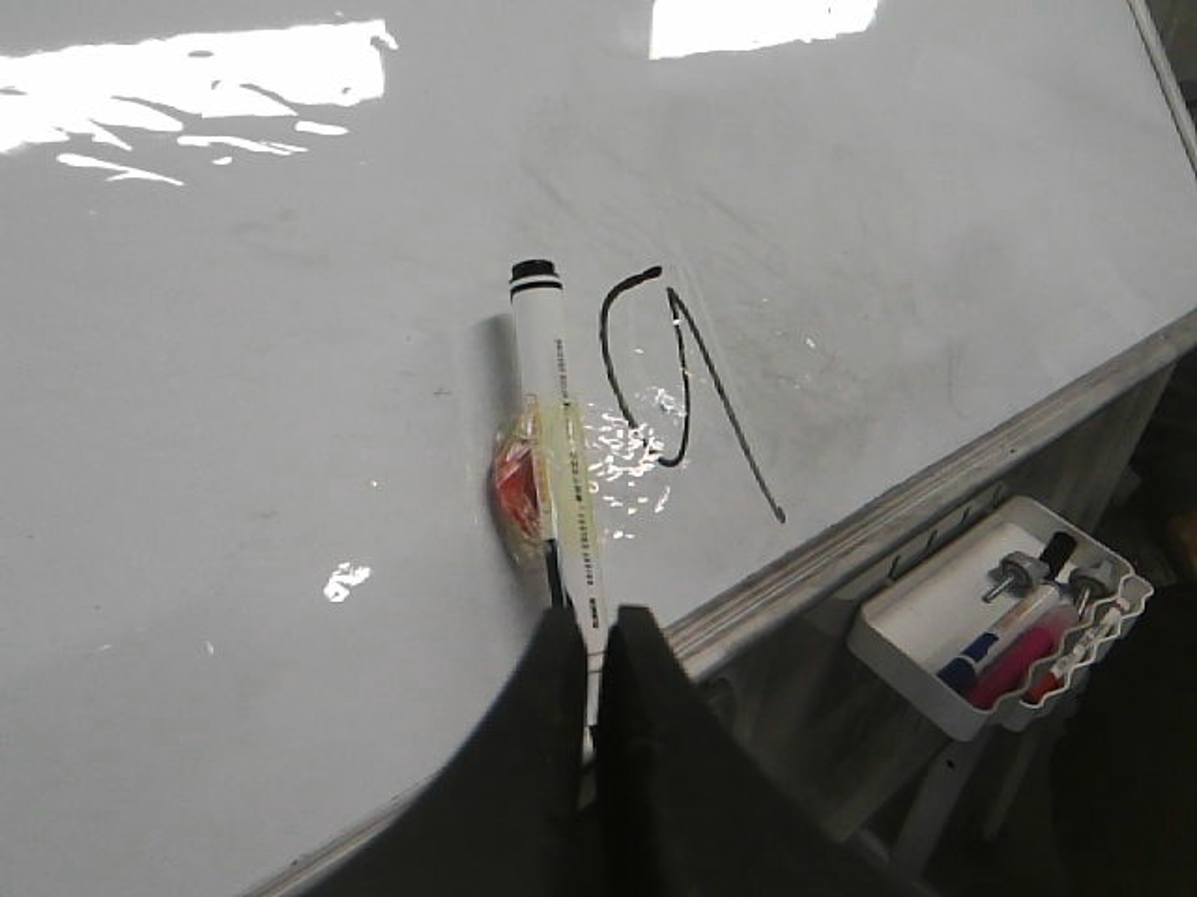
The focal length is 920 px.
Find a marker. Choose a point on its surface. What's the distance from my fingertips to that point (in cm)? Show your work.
Where the fingertips would meet: pixel (596, 673), depth: about 11.6 cm
Marker: pixel (537, 298), depth: about 26.6 cm
Forward = object depth - fingertip depth = 26.6 - 11.6 = 15.0 cm
Right of the fingertips: about -1.8 cm
Down from the fingertips: about -6.6 cm
Straight-line distance = sqrt(forward^2 + right^2 + down^2) = sqrt(15.0^2 + (-1.8)^2 + (-6.6)^2) = 16.5 cm
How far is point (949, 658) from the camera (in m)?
0.537
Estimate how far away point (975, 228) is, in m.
0.461
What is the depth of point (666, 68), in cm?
35.4
